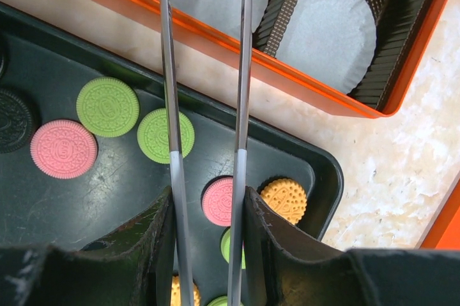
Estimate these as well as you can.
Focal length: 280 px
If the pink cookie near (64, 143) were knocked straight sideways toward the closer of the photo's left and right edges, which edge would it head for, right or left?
Left
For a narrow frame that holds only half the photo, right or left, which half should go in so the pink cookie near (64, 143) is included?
Left
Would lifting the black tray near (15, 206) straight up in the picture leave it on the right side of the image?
No
